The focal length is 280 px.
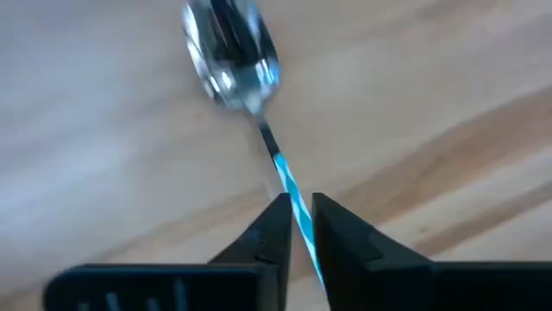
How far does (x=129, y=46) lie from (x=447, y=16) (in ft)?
0.531

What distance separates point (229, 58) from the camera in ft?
0.388

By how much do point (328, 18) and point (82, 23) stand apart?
0.355 feet

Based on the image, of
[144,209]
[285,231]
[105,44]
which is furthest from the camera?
[144,209]

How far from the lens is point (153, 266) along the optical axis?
3.6cm

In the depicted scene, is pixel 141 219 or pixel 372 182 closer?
pixel 141 219

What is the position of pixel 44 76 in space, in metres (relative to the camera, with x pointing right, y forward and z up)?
(-0.097, 0.115, 0.034)

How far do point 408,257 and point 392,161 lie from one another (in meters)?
0.116

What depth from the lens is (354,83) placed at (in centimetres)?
14.8

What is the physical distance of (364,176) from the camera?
16.4 centimetres

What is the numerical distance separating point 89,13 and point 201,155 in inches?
2.93

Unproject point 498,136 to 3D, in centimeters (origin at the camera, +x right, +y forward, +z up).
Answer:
(14.4, 18.0, 1.4)

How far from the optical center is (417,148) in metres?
0.168

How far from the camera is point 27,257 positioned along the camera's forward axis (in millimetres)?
132

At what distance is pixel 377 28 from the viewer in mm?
143

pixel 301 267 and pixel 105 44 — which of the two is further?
pixel 301 267

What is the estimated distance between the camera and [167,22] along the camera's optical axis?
0.121m

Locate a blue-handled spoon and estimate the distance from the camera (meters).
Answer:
(230, 53), 0.118 meters
